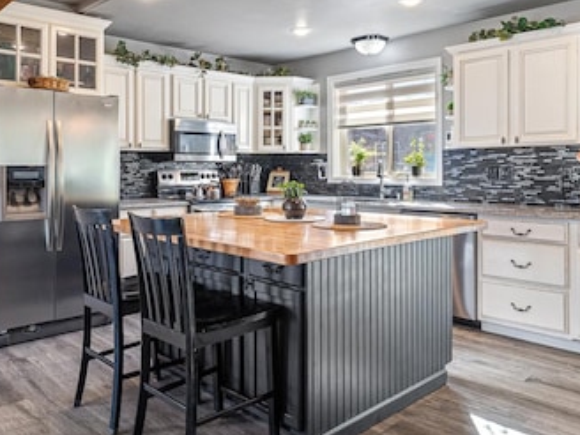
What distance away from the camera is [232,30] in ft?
16.3

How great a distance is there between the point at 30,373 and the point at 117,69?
2.67 metres

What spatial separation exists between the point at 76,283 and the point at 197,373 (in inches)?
78.5

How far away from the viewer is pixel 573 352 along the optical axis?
12.6 ft

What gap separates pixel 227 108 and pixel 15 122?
8.24 feet

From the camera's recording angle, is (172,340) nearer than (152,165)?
Yes

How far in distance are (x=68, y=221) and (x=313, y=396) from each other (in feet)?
7.62

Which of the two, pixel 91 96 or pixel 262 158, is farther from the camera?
pixel 262 158

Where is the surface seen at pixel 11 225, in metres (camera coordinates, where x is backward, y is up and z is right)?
(-3.56, -0.05, -1.88)

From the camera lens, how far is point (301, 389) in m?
2.40

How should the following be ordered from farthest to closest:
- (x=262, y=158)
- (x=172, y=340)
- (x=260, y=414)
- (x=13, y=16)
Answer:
1. (x=262, y=158)
2. (x=13, y=16)
3. (x=260, y=414)
4. (x=172, y=340)

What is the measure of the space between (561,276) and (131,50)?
4193mm

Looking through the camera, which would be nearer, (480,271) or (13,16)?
(13,16)

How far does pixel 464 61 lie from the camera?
4541 mm

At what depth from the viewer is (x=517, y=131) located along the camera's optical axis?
170 inches

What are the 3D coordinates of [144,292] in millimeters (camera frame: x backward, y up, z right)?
(-2324, -316, -628)

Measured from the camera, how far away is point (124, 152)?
17.0ft

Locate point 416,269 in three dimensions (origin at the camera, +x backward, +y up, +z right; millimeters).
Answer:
(-2925, -258, 637)

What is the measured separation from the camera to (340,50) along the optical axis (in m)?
5.88

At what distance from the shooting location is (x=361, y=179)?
5.83m

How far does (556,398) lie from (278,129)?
12.6 feet

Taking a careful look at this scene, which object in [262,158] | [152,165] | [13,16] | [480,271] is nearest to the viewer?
[13,16]

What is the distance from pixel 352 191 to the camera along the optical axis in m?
5.89
